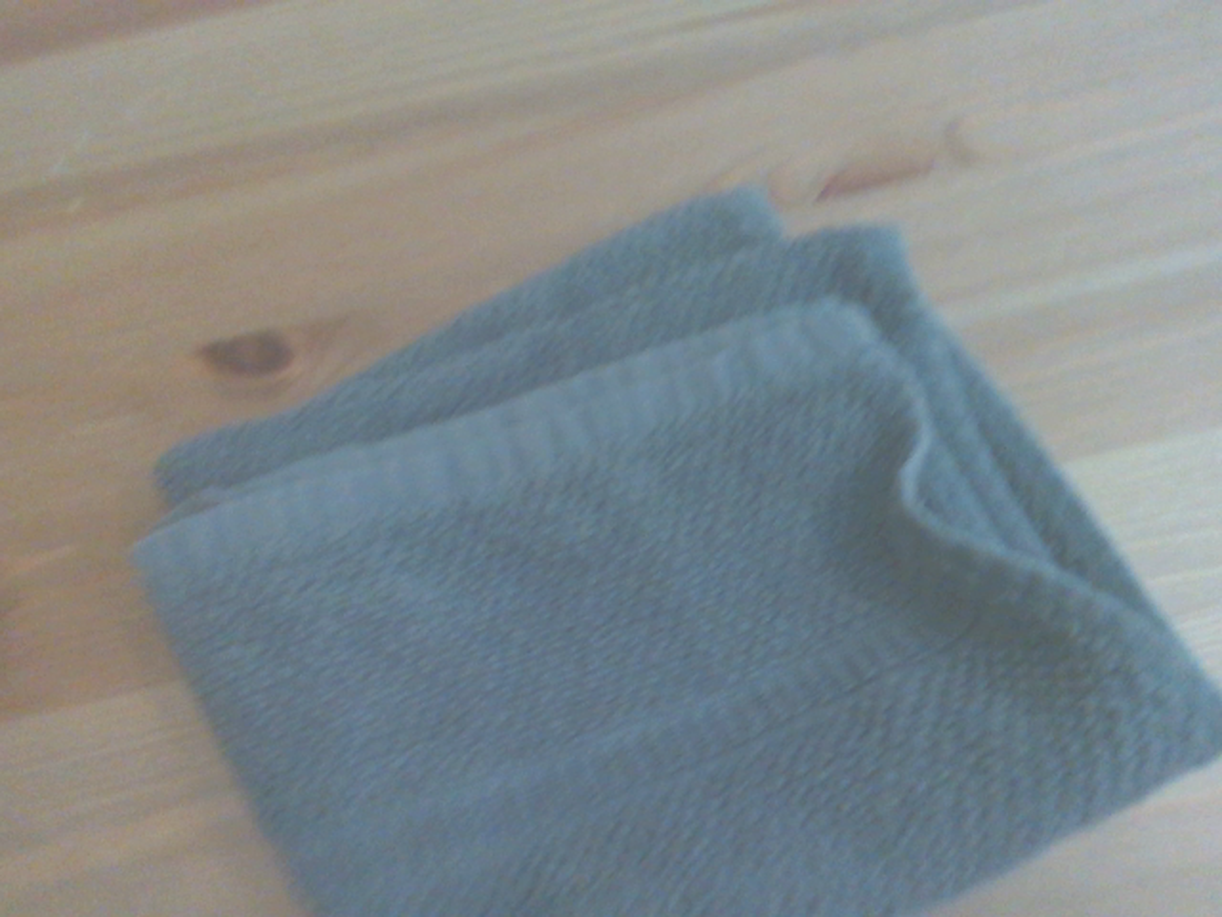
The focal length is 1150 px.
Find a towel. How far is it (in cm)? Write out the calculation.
Location: (669, 633)
Endpoints: (262, 820), (1036, 445)
Apparent size = sqrt((1036 - 262)**2 + (820 - 445)**2) = 860 px
Physical size ~ 22.0 cm
Depth = focal length * physical size / apparent size = 1150 * 22.0 / 860 = 29.4 cm
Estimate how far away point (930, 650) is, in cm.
29.1
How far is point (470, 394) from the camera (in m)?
0.313
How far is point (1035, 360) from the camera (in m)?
0.316
